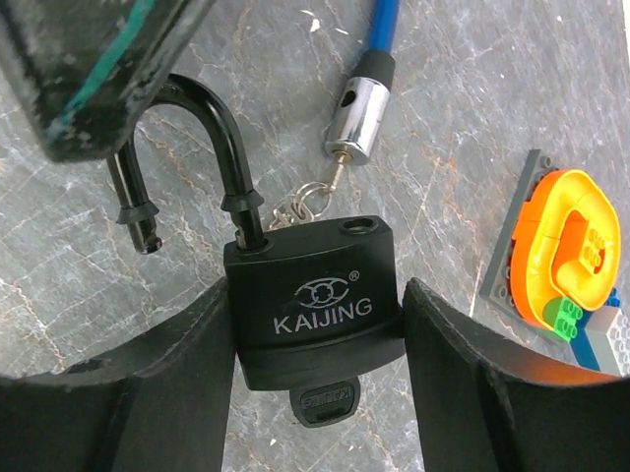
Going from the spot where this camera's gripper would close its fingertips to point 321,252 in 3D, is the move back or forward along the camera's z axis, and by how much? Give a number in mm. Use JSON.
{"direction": "back", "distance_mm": 24}

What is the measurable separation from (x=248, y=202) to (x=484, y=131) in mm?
239

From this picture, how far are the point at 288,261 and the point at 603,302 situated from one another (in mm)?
363

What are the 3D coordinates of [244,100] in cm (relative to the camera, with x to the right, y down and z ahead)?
(-3.3, -6.5, 20.5)

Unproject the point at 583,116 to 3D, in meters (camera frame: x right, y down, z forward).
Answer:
(0.246, -0.109, 0.379)

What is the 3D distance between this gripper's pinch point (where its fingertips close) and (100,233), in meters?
0.096

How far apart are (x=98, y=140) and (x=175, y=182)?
4.37 inches

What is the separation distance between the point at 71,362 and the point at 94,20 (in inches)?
5.91

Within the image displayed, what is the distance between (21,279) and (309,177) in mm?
135

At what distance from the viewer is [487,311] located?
12.70 inches

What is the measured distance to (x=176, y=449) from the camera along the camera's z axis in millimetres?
81

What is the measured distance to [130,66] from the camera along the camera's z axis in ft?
0.243

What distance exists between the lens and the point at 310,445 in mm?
241

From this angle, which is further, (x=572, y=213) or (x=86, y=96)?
(x=572, y=213)

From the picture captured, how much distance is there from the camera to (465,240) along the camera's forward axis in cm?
30.1

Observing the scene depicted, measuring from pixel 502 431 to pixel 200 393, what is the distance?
0.063m

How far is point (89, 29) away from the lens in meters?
0.068

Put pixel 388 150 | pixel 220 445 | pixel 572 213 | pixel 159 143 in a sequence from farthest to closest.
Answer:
pixel 572 213, pixel 388 150, pixel 159 143, pixel 220 445

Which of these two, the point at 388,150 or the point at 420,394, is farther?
the point at 388,150

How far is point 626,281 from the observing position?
0.460m

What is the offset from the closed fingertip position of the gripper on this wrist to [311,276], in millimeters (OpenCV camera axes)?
(-4, -5, -23)

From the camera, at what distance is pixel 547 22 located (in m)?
0.338

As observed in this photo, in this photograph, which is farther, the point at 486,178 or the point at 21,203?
the point at 486,178

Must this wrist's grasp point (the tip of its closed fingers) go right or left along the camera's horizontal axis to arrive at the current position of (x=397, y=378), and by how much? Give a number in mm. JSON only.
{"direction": "right", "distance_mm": 51}

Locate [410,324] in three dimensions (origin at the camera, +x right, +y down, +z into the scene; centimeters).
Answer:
(2.9, 2.7, 12.7)

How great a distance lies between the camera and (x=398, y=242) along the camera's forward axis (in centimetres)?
26.6

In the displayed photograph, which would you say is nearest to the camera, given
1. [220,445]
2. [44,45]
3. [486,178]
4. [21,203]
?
[44,45]
